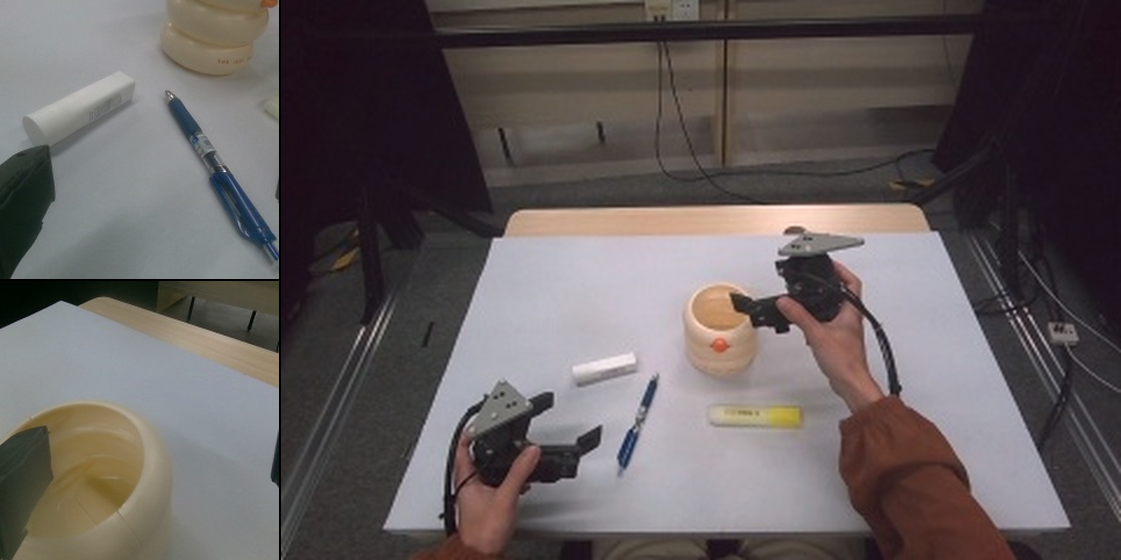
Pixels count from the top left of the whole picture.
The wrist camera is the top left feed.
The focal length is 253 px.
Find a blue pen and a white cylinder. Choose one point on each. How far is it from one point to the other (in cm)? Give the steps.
Blue pen: pixel (219, 174), depth ≈ 16.5 cm
White cylinder: pixel (80, 107), depth ≈ 17.3 cm
Difference across the image ≈ 10.2 cm
Depth difference = 17.3 − 16.5 = 0.8 cm
Straight-line distance = √(difference across the image² + depth difference²) = √(10.2² + 0.8²) = 10.2 cm
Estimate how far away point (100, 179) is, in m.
0.159
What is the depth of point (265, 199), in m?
0.167
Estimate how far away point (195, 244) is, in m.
0.139
